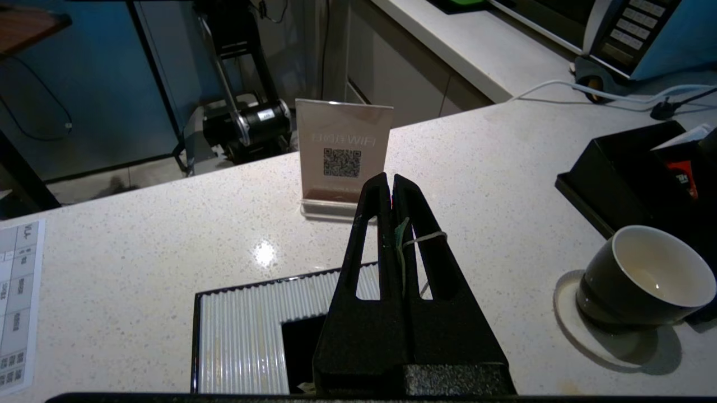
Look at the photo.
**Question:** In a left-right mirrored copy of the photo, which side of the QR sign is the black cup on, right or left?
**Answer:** left

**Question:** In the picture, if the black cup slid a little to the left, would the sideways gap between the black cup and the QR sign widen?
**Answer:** no

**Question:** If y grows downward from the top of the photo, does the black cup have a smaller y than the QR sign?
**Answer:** no

